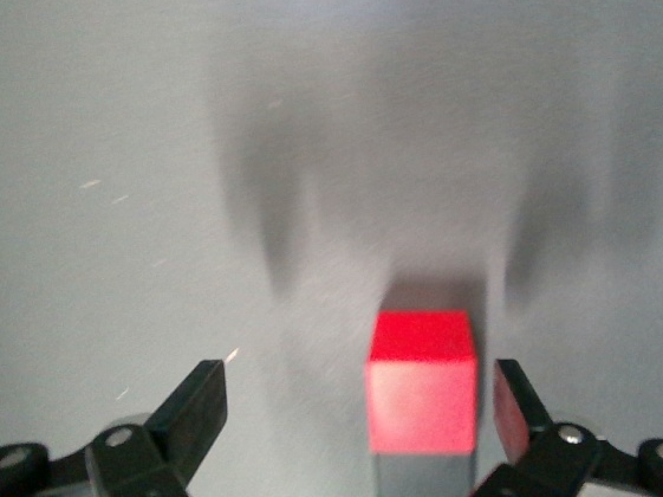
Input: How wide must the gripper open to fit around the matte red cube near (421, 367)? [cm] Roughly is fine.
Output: Roughly 4 cm.
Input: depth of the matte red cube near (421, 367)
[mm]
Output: Close to 148 mm.
